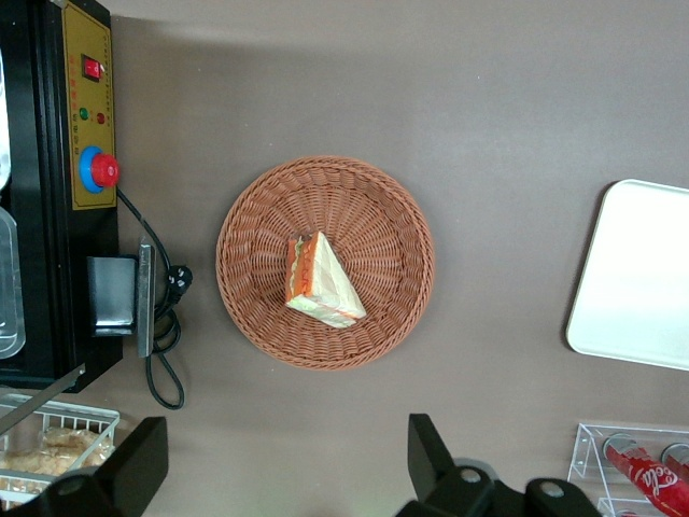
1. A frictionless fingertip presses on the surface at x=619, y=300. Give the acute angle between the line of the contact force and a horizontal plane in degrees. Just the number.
89
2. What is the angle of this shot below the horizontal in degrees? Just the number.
81
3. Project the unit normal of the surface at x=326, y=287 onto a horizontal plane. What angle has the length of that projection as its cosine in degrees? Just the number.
21
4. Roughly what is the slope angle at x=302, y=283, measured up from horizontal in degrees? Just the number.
63
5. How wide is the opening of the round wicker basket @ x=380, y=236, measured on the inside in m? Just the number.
0.275
